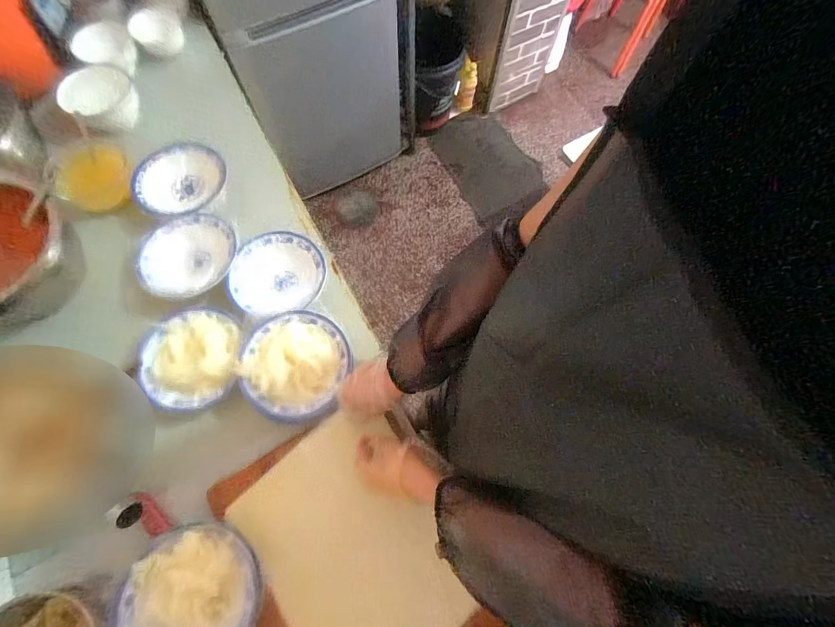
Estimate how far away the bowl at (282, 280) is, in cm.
69.0
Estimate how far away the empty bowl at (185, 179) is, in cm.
76.9
